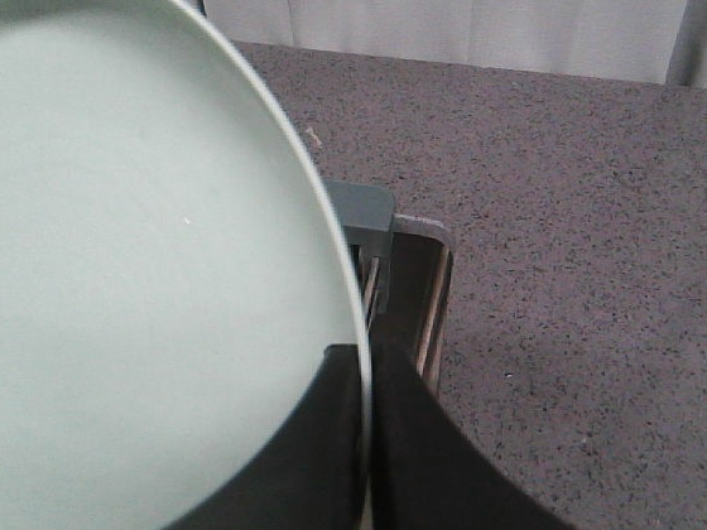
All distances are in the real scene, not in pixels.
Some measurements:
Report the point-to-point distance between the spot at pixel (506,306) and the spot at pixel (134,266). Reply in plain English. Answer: They're about 0.234 m apart.
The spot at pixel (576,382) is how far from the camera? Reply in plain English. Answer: The spot at pixel (576,382) sits about 0.309 m away.
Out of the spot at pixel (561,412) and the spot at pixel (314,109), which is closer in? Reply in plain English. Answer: The spot at pixel (561,412) sits closer.
